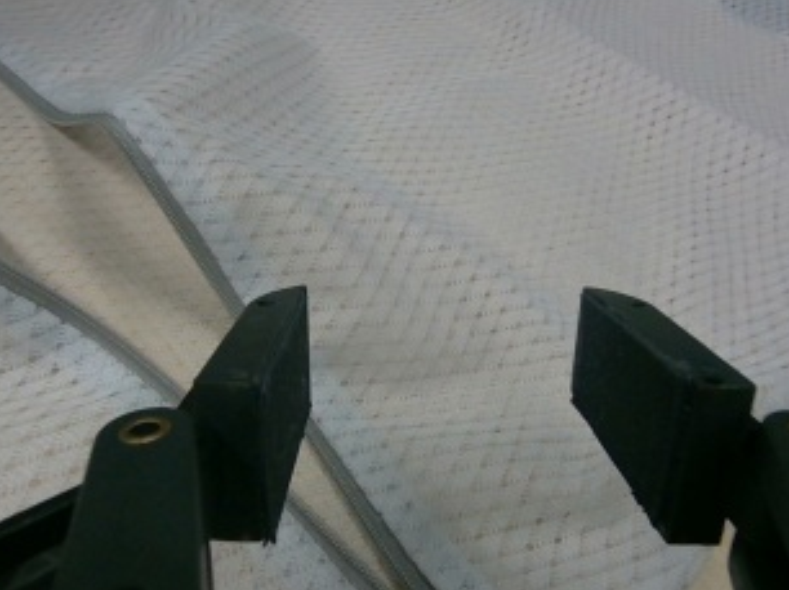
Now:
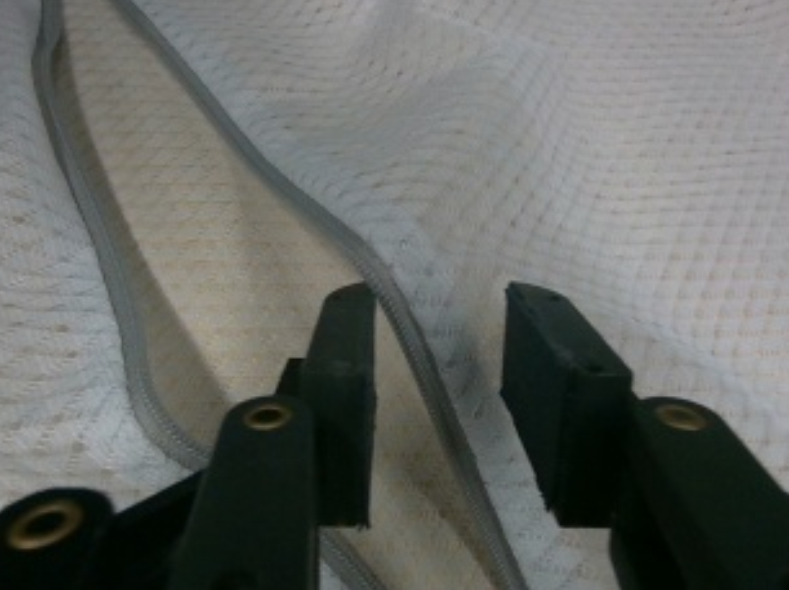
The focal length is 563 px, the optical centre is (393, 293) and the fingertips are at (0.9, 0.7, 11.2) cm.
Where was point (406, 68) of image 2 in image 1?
[175, 45]
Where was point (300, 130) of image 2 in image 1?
[91, 91]
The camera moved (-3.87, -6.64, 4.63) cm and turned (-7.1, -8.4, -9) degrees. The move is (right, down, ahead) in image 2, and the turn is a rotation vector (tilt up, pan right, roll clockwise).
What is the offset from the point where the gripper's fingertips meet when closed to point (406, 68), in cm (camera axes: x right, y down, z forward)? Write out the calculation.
Match in image 1: (175, 45)
Lens distortion: small
Corrected for the turn = (175, 45) rotated by (7.1, 8.4, 9) degrees = (301, -57)
Shift in y = -57 − 68 = -125 px
Pixels from centre = -57 − 293 = -350 px
Depth = (focal length × move down − pixels from centre × move ahead) ÷ shift = (563 × (-6.64) − (-350) × 4.63) ÷ (-125) = (-3738.32 − (-1620.5)) ÷ (-125) = -2117.82 ÷ (-125) = 16.9 cm
Right of the camera = (x − centre x) × depth ÷ focal length = (406 − 393) × 16.9 ÷ 563 = 0.4 cm
Down from the camera = (y − centre y) × depth ÷ focal length = (68 − 293) × 16.9 ÷ 563 = -6.8 cm
From the fingertips = (right, down, depth) − fingertips = (0.4, -6.8, 16.9) − (0.9, 0.7, 11.2) = (-0.5, -7.5, 5.7) cm
Between the fingers? no
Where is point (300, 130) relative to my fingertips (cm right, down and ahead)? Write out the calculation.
Match in image 1: (91, 91)
Lens distortion: small
Corrected for the turn = (91, 91) rotated by (7.1, 8.4, 9) degrees = (216, -15)
Shift in y = -15 − 130 = -145 px
Pixels from centre = -15 − 293 = -308 px
Depth = (focal length × move down − pixels from centre × move ahead) ÷ shift = (563 × (-6.64) − (-308) × 4.63) ÷ (-145) = (-3738.32 − (-1426.04)) ÷ (-145) = -2312.28 ÷ (-145) = 15.9 cm
Right of the camera = (x − centre x) × depth ÷ focal length = (300 − 393) × 15.9 ÷ 563 = -2.6 cm
Down from the camera = (y − centre y) × depth ÷ focal length = (130 − 293) × 15.9 ÷ 563 = -4.6 cm
From the fingertips = (right, down, depth) − fingertips = (-2.6, -4.6, 15.9) − (0.9, 0.7, 11.2) = (-3.5, -5.3, 4.7) cm
Between the fingers? no
